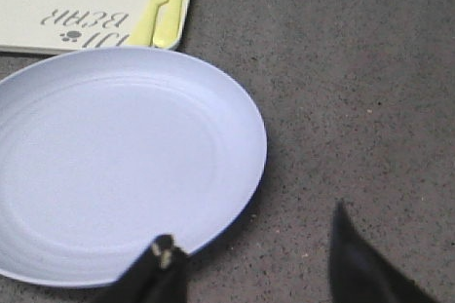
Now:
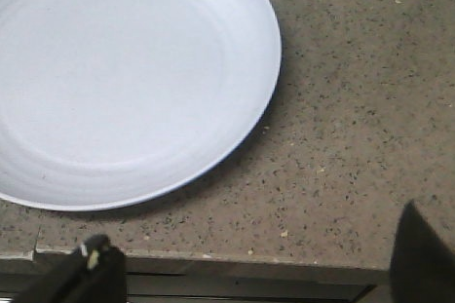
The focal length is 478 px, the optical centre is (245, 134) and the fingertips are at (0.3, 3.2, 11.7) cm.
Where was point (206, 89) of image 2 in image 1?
[198, 181]
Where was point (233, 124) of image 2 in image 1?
[221, 211]
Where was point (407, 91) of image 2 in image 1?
[382, 185]
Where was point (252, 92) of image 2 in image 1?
[240, 182]
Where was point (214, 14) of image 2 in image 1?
[208, 118]
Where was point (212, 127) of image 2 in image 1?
[203, 214]
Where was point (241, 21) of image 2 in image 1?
[231, 125]
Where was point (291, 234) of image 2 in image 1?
out of view
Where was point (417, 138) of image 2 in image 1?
[393, 227]
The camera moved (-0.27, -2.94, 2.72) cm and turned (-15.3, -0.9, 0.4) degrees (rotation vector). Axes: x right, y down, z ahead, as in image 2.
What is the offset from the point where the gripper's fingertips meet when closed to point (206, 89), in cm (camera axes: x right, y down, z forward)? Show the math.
In image 1: (198, 181)
Lens distortion: small
Corrected for the turn = (198, 181) rotated by (15.3, 0.9, -0.4) degrees = (205, 53)
Parallax in y = 53 − 89 = -36 px
Pixels from centre = 53 − 134 = -81 px
Depth = (focal length × move down − pixels from centre × move ahead) / parallax = (478 × (-2.94) − (-81) × 2.72) / (-36) = (-1405.32 − (-220.32)) / (-36) = -1185 / (-36) = 32.9 cm
Right of the camera = (x − centre x) × depth / focal length = (206 − 245) × 32.9 / 478 = -2.7 cm
Down from the camera = (y − centre y) × depth / focal length = (89 − 134) × 32.9 / 478 = -3.1 cm
Offset = (right, down, depth) − fingertips = (-2.7, -3.1, 32.9) − (0.3, 3.2, 11.7) = (-3.0, -6.3, 21.2) cm
Between the fingers? no
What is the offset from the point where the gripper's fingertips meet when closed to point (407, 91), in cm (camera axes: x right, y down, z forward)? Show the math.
In image 1: (382, 185)
Lens distortion: small
Corrected for the turn = (382, 185) rotated by (15.3, 0.9, -0.4) degrees = (391, 55)
Parallax in y = 55 − 91 = -36 px
Pixels from centre = 55 − 134 = -79 px
Depth = (focal length × move down − pixels from centre × move ahead) / parallax = (478 × (-2.94) − (-79) × 2.72) / (-36) = (-1405.32 − (-214.88)) / (-36) = -1190.44 / (-36) = 33.1 cm
Right of the camera = (x − centre x) × depth / focal length = (407 − 245) × 33.1 / 478 = 11.2 cm
Down from the camera = (y − centre y) × depth / focal length = (91 − 134) × 33.1 / 478 = -3.0 cm
Offset = (right, down, depth) − fingertips = (11.2, -3.0, 33.1) − (0.3, 3.2, 11.7) = (10.9, -6.2, 21.4) cm
Between the fingers? no
